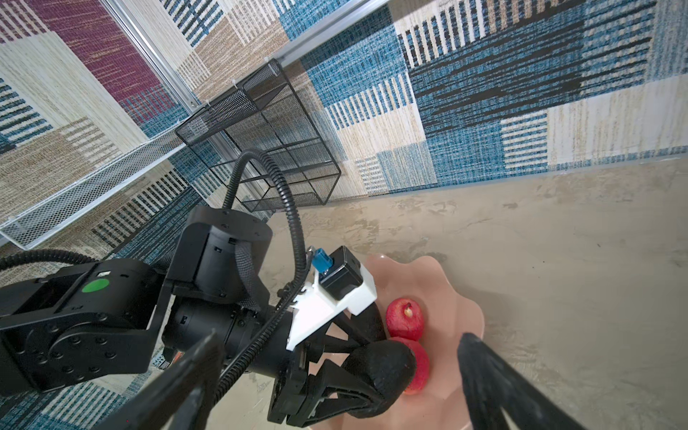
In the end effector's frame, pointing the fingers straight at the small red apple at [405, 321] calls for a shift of 9 centimetres to the right and 18 centimetres down.
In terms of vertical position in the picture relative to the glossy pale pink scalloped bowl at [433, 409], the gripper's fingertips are further up.
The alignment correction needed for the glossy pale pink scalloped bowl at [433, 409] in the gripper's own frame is 11 centimetres to the right and 21 centimetres down.
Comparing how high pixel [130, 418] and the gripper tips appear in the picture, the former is lower.
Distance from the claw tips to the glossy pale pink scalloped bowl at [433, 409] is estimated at 25 centimetres.
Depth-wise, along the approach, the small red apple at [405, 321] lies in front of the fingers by 16 centimetres.
